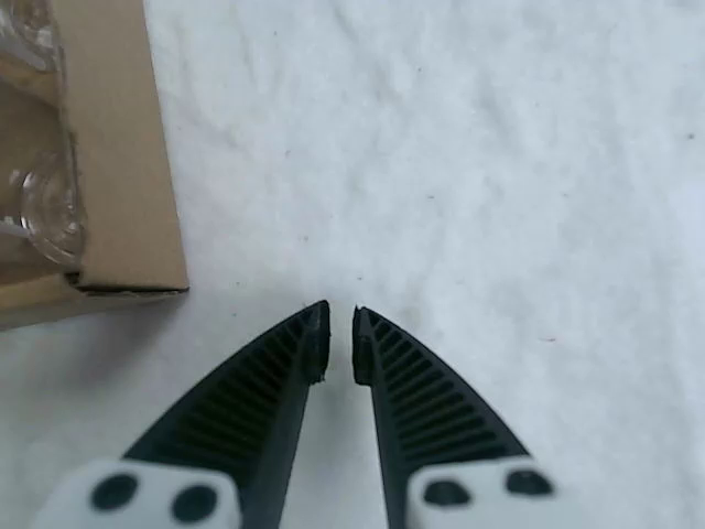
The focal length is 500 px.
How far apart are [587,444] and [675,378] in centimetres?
3.7

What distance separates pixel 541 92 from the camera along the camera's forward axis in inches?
7.04

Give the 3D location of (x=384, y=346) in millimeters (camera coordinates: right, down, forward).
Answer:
(6, 20, 123)

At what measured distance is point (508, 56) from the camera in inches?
7.12

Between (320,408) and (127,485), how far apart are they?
0.096m

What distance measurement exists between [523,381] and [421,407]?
0.081 metres

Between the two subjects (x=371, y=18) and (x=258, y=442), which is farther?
(x=371, y=18)

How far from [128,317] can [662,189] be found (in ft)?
0.627

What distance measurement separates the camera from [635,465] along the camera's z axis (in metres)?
0.164

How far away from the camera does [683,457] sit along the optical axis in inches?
6.47

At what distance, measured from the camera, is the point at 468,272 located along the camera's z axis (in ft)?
0.566

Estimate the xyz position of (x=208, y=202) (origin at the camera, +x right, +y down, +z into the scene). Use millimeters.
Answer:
(-54, -22, 178)

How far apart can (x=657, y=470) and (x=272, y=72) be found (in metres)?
0.191

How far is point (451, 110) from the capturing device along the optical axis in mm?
178

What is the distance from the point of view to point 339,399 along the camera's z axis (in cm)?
16.9

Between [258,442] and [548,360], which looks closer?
[258,442]

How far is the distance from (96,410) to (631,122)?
0.212 meters

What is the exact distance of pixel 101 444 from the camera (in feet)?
0.559

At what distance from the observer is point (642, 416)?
0.166m

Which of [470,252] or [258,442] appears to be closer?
[258,442]

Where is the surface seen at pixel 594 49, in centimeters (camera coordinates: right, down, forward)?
(8.4, -7.7, 17.9)
